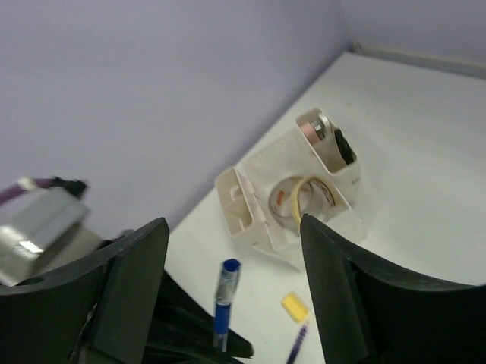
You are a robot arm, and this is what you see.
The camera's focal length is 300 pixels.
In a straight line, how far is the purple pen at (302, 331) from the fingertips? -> 35.7 centimeters.
